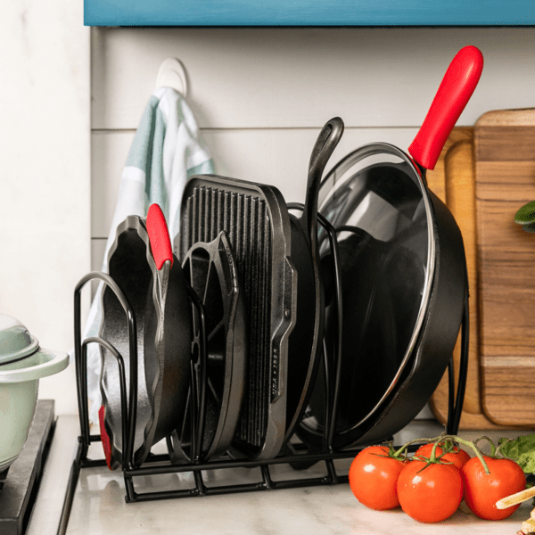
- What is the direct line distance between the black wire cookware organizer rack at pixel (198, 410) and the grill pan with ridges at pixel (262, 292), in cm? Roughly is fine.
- 14 cm
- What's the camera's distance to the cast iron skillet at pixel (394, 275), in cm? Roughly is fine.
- 105 cm
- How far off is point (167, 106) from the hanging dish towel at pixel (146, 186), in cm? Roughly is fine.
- 11 cm
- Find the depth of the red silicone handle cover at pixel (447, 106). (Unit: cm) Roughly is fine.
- 97 cm
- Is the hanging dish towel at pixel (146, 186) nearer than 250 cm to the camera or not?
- yes
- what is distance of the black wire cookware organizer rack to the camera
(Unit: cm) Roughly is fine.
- 100 cm
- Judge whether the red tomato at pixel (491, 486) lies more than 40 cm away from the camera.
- yes
